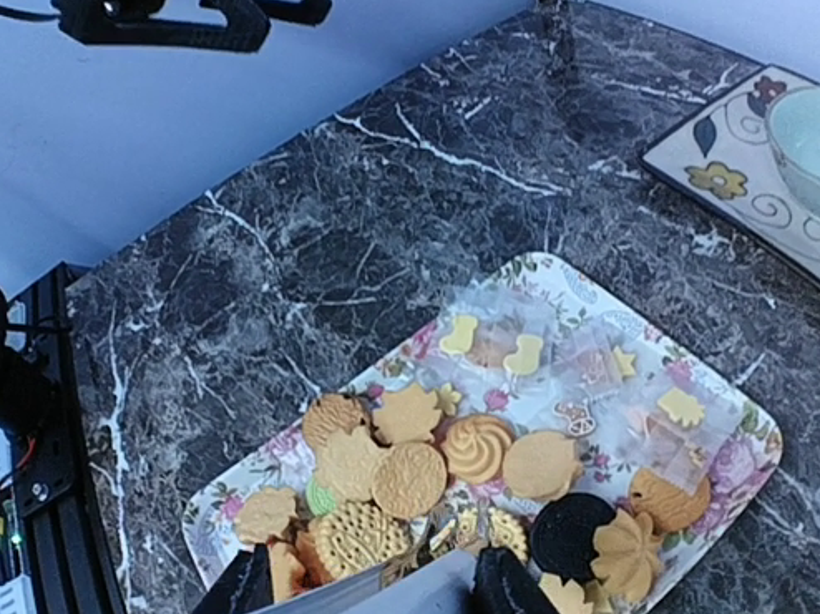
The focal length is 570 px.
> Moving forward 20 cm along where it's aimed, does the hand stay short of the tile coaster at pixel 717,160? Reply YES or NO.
YES
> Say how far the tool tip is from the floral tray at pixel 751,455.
~0.253 m
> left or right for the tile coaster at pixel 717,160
right
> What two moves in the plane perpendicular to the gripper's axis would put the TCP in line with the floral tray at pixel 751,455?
right: 0.194 m and down: 0.108 m
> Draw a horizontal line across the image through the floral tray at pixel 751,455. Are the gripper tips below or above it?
below
